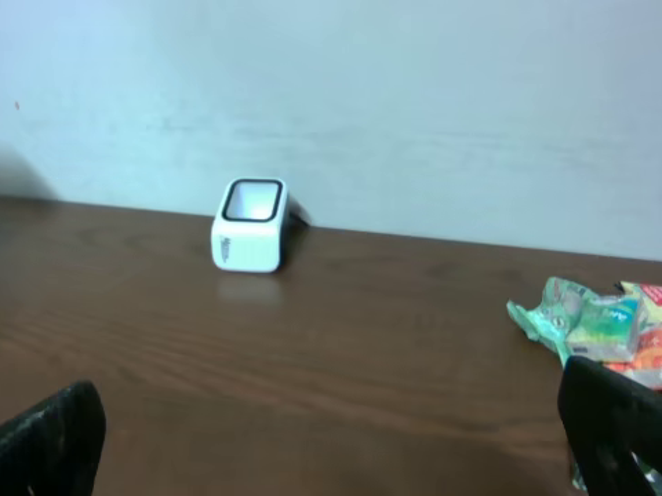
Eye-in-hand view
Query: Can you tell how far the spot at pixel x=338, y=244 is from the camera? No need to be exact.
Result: It's about 644 mm away.
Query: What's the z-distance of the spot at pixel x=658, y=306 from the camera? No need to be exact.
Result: About 445 mm from the camera.
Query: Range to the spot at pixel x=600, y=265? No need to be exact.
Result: It's 600 mm away.
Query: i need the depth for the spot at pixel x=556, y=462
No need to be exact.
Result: About 347 mm from the camera.
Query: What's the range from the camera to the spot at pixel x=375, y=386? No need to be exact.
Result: I'd say 413 mm.
